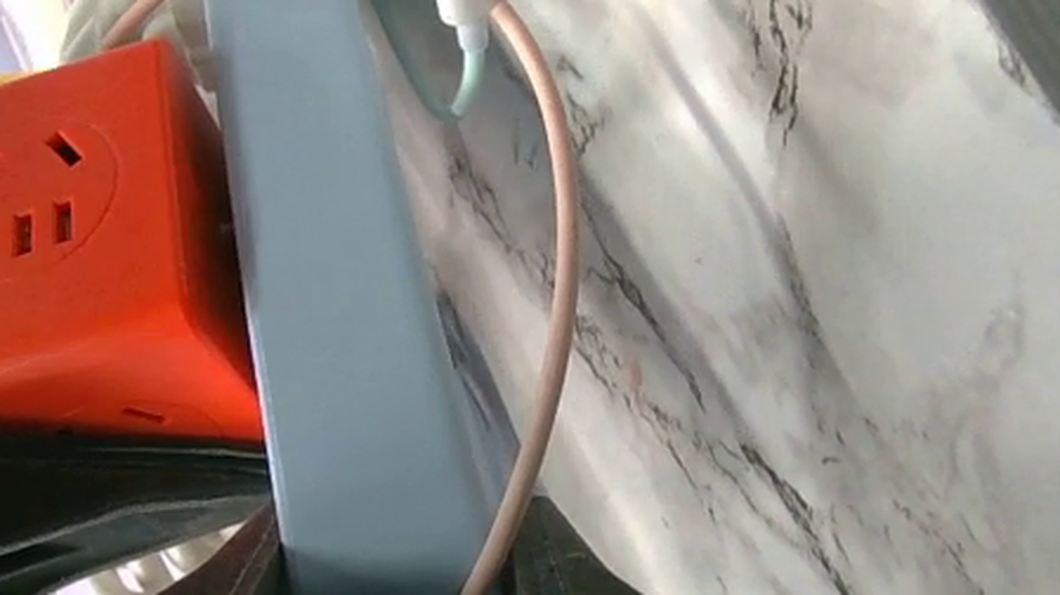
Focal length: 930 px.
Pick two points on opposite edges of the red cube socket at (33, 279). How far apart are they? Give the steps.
Real size ≈ 5.7 cm
Edges: (32, 77), (34, 426)
Size in the image = sqrt((34 - 32)^2 + (426 - 77)^2) = 349 px
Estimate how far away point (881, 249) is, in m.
0.121
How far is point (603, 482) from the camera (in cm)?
20.1
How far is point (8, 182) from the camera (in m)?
0.139
